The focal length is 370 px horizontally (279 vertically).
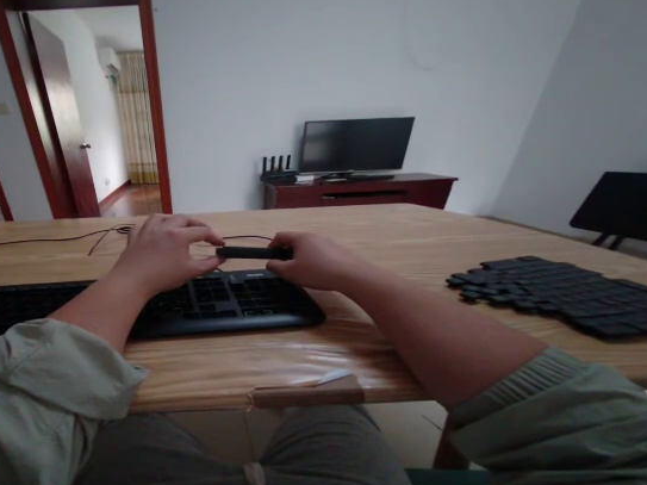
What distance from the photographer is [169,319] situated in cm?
33.5

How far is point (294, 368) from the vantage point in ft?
0.99

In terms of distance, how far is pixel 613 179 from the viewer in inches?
105.35

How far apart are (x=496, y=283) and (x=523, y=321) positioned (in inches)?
3.41

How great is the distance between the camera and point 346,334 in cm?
37.3

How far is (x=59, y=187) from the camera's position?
7.902ft

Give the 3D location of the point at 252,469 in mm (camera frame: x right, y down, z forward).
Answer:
(-75, 361, 399)

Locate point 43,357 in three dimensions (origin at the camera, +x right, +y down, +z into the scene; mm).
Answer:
(-167, 92, 176)

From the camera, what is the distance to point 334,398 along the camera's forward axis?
0.28 m

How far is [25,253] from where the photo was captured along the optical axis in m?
0.52

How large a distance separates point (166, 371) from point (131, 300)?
0.09 m

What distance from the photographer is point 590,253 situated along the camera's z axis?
69.3cm

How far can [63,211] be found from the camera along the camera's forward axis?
2.43 metres

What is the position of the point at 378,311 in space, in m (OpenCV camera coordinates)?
(0.043, 0.078, 0.337)
